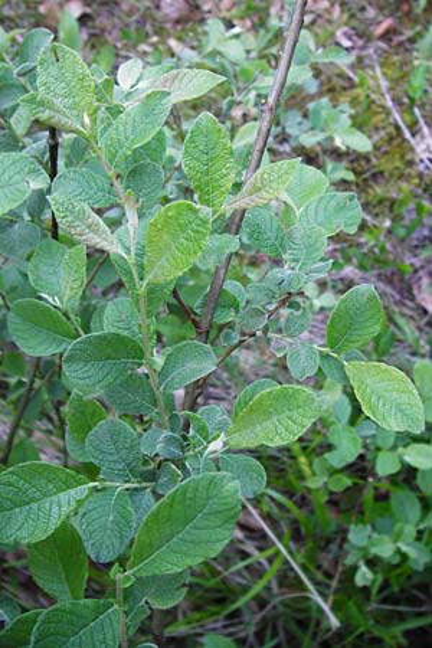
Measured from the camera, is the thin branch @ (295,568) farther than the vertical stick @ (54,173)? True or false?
True

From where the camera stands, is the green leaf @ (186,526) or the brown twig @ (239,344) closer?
Should be the green leaf.

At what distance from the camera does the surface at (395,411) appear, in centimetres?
Approximately 55.3 cm.

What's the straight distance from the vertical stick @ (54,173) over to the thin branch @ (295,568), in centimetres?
They're about 38.0 cm apart.

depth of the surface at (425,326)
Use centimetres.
That's 119.0 cm.

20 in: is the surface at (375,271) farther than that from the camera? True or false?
True

